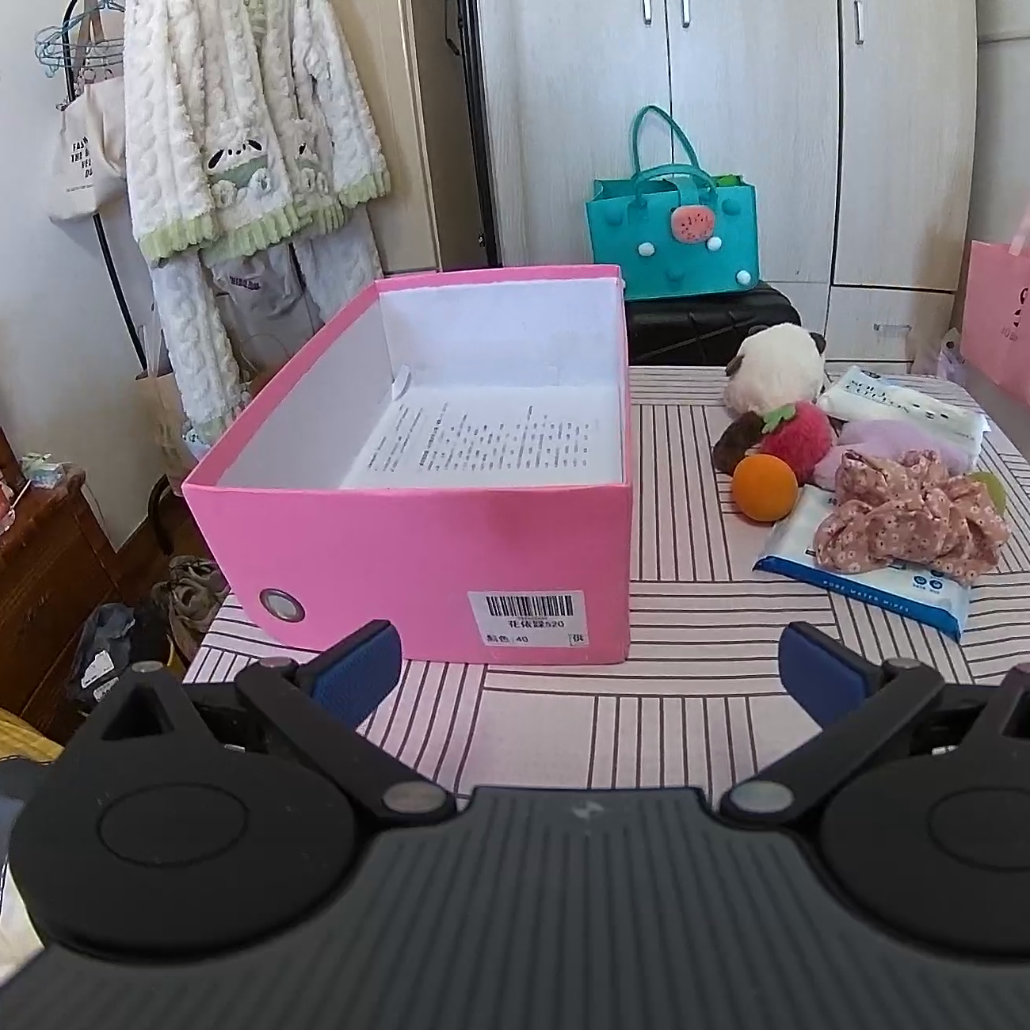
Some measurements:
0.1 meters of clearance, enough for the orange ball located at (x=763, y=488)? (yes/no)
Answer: yes
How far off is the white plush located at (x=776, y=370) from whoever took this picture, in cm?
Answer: 40.9 centimeters
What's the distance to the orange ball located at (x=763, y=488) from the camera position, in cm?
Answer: 34.2 centimeters
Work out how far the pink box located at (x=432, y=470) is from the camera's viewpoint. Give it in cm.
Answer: 40.8 centimeters
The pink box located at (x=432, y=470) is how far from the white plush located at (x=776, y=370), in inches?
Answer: 10.1 inches
